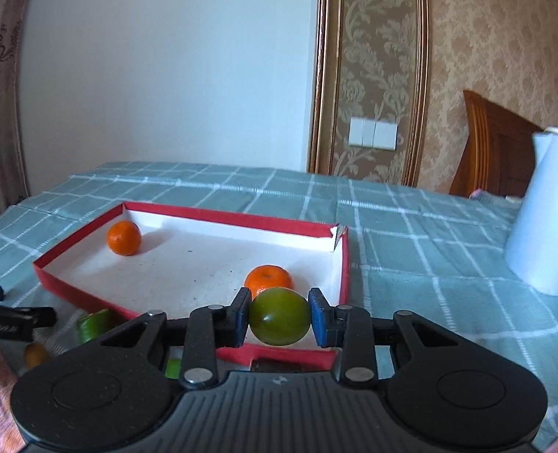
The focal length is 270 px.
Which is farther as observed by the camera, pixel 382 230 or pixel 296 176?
pixel 296 176

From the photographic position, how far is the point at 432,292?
27.2 cm

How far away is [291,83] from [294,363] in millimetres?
879

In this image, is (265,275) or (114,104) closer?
(265,275)

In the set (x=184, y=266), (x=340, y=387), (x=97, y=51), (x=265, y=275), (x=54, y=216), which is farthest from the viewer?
(x=97, y=51)

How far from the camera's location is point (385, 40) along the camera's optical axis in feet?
2.32

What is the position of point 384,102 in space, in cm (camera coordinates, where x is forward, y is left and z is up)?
(80.1, -35.1, 41.4)

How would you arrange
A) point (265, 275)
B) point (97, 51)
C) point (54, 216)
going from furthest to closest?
point (97, 51) → point (54, 216) → point (265, 275)

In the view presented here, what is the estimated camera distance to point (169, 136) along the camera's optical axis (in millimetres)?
874

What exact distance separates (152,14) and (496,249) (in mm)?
1178

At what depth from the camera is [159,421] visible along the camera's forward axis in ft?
0.13

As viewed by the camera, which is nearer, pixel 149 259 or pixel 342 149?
pixel 149 259

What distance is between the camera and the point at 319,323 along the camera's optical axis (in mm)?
102

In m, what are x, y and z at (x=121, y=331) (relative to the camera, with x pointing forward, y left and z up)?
(0.075, 0.051, -0.034)

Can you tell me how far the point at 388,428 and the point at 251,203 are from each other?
17.57 inches

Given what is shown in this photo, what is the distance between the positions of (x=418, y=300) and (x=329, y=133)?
0.68 metres

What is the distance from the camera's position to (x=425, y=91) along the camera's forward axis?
2.598ft

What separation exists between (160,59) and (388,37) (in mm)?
773

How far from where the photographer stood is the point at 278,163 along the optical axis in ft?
3.12

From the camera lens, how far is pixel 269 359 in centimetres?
16.7

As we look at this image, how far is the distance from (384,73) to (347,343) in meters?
0.93

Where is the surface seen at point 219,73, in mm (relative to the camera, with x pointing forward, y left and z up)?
(798, 199, 510)

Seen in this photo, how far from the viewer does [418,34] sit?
0.70 meters
